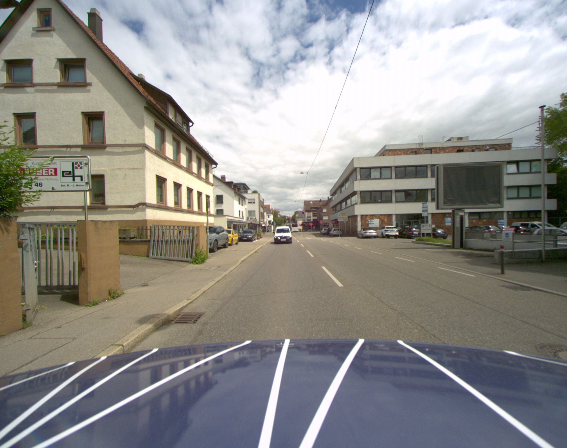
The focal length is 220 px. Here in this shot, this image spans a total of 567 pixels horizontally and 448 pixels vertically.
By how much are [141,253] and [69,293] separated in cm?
540

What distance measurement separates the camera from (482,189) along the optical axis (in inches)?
526

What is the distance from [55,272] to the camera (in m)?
5.01

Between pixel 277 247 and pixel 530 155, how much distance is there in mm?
39400

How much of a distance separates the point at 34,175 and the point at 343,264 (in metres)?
9.45

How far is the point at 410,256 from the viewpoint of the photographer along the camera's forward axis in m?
11.7

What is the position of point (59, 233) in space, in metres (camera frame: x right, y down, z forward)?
(-4.98, 0.21, 4.99)

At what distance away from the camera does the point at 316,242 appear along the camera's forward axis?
77.5 feet

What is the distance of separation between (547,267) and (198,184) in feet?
63.3

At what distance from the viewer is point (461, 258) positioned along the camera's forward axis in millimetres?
10445

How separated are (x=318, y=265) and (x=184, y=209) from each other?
10.1 metres

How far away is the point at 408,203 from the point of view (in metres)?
32.6

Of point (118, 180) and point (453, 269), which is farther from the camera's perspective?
point (118, 180)

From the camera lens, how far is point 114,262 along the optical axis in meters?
4.94

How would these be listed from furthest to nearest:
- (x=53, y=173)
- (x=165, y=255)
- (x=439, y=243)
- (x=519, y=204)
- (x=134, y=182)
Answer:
(x=519, y=204) > (x=439, y=243) > (x=134, y=182) > (x=165, y=255) > (x=53, y=173)

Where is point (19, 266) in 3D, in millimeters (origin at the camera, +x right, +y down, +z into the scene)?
(-3861, 623, 3286)

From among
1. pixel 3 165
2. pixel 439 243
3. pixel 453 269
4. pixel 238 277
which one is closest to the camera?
pixel 3 165

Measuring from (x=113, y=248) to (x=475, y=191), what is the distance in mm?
18093

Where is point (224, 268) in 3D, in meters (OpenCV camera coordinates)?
(-2.46, 1.88, 9.15)

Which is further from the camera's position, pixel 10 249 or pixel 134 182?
pixel 134 182

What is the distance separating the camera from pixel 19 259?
10.8 ft

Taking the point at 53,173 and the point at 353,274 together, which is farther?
the point at 353,274

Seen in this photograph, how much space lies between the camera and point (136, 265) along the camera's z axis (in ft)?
29.8
